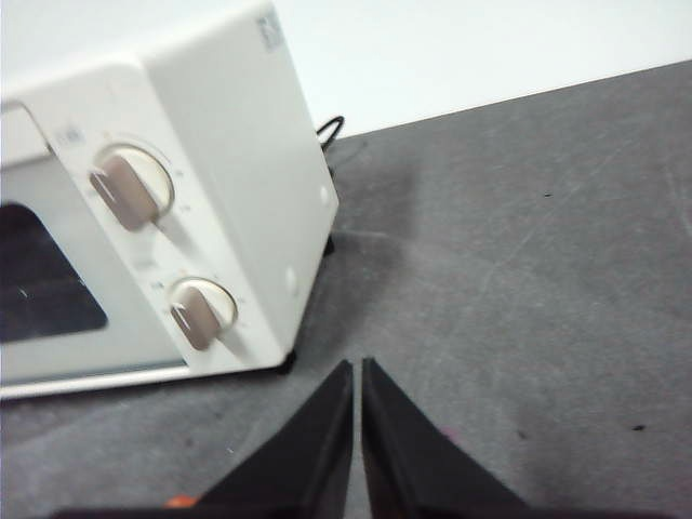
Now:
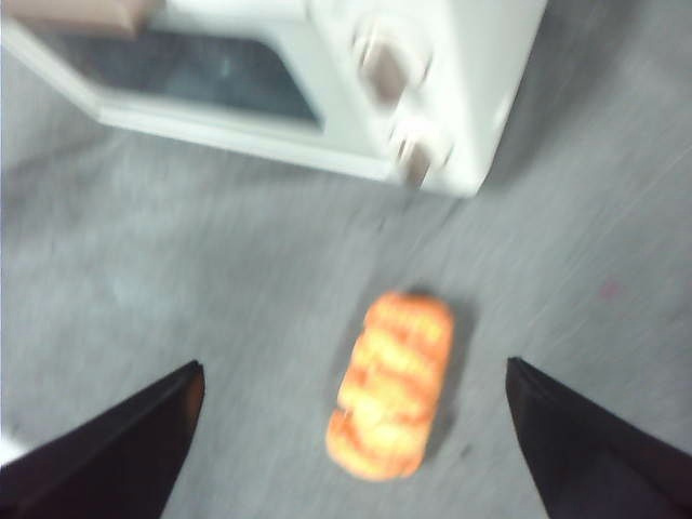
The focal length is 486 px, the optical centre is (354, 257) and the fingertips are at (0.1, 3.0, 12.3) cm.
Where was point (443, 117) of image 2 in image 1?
[207, 252]
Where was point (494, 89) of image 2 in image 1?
[277, 252]
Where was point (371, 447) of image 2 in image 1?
out of view
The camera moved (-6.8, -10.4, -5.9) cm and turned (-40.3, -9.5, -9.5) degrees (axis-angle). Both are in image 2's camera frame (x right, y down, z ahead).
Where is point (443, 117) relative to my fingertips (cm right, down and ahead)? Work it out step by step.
In image 1: (207, 252)
Lens distortion: small
Without the rotation = (207, 252) rotated by (40.3, 9.5, 9.5) degrees = (299, -182)
Shift in y = -182 - 117 = -299 px
Pixels from centre = -182 - 257 = -439 px
Depth = (focal length * move down - pixels from centre * move ahead) / shift = (486 * (-10.4) - (-439) * (-5.9)) / (-299) = (-5054.4 - 2590.1) / (-299) = -7644.5 / (-299) = 25.6 cm
Right of the camera = (x - centre x) * depth / focal length = (443 - 354) * 25.6 / 486 = 4.7 cm
Down from the camera = (y - centre y) * depth / focal length = (117 - 257) * 25.6 / 486 = -7.4 cm
Offset = (right, down, depth) - fingertips = (4.7, -7.4, 25.6) - (0.1, 3.0, 12.3) = (4.6, -10.4, 13.3) cm
Between the fingers? no
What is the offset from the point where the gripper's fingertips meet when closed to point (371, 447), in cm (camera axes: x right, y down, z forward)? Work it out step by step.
In image 1: out of view, so can't triangulate
Estimated depth ~ 27.5 cm
Right of the camera = (x - centre x) * depth / focal length = (371 - 354) * 27.5 / 486 = 1.0 cm
Down from the camera = (y - centre y) * depth / focal length = (447 - 257) * 27.5 / 486 = 10.8 cm
Offset = (right, down, depth) - fingertips = (1.0, 10.8, 27.5) - (0.1, 3.0, 12.3) = (0.9, 7.8, 15.2) cm
Between the fingers? no
